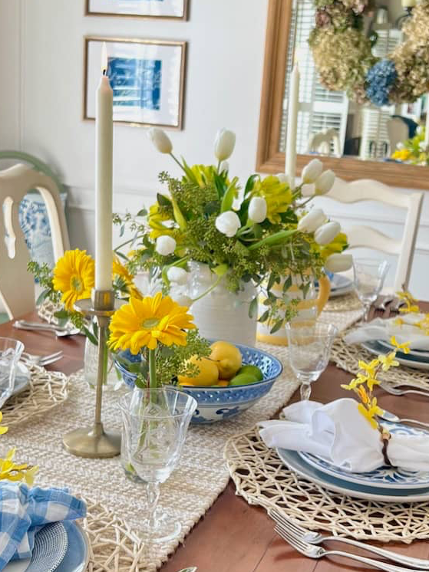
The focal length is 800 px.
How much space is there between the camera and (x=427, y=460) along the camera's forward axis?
112 cm

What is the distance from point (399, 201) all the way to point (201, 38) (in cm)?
126

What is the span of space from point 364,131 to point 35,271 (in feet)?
7.08

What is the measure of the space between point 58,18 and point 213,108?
83cm

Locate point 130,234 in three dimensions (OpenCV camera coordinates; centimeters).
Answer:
(-38, -23, 360)

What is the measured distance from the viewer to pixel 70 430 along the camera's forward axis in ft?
4.05

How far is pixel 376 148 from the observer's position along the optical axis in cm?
310

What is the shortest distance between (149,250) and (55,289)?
0.98ft

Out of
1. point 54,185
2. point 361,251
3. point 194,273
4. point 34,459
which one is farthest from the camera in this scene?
point 361,251

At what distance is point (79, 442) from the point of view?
3.83 feet

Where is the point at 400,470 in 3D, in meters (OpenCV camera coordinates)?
(0.26, 0.26, 1.13)

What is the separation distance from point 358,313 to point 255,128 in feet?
4.84

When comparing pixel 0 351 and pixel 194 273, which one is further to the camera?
pixel 194 273

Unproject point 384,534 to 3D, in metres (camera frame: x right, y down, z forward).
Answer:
(0.21, 0.30, 0.99)

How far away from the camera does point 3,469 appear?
2.46 feet

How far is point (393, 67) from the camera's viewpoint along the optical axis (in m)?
3.01

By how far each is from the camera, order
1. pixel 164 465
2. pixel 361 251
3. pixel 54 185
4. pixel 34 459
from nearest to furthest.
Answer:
pixel 164 465, pixel 34 459, pixel 54 185, pixel 361 251

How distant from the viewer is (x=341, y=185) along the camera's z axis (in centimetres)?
258

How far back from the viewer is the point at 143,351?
1.10 meters

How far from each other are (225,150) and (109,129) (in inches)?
19.4

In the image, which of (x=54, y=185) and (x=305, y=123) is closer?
(x=54, y=185)

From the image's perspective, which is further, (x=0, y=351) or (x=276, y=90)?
(x=276, y=90)

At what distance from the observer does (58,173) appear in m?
3.65
